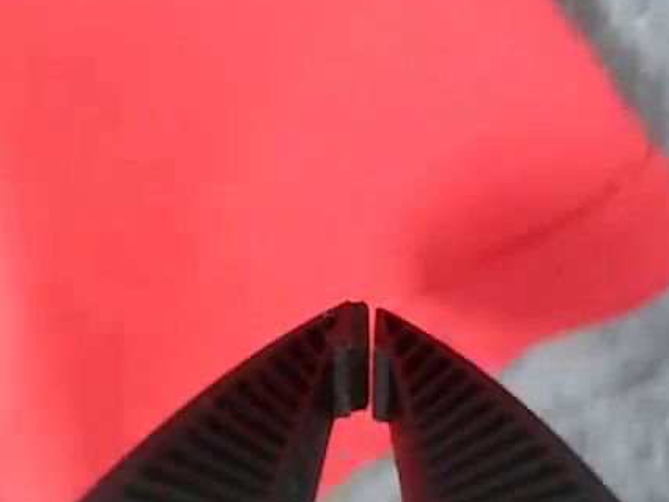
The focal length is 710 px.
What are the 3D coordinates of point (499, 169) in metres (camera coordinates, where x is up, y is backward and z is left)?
(0.016, -0.136, -0.032)

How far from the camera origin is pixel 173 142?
0.466ft

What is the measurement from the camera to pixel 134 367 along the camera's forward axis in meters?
0.168

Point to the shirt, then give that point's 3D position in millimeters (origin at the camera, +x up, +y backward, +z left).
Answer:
(214,114), at (26, -138, 23)

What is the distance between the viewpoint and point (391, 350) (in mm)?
119

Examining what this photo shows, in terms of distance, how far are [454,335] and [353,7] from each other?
7.3cm

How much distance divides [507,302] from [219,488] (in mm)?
81

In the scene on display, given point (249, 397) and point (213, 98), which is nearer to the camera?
point (249, 397)

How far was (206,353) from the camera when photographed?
164 mm

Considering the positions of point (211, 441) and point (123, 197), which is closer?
point (211, 441)

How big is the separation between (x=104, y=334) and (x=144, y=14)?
7.1 centimetres

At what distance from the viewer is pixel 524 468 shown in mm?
90

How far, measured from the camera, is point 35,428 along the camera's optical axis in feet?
0.589

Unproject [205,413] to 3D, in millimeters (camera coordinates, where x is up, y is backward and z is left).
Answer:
(-22, -102, 17)

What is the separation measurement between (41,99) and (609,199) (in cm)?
11.2

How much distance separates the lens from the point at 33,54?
0.137 metres

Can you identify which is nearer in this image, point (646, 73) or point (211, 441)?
point (211, 441)

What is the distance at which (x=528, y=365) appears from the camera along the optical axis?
0.157m
